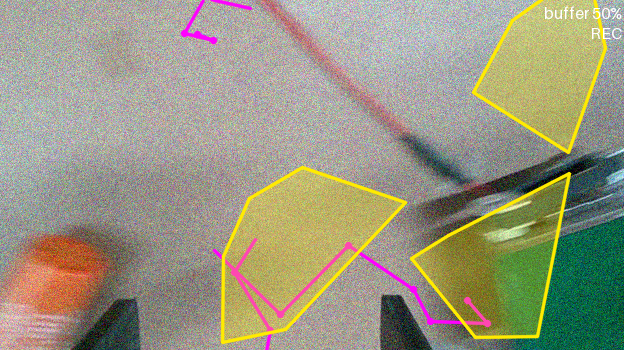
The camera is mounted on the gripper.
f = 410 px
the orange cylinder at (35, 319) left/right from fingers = left by 0.142 meters
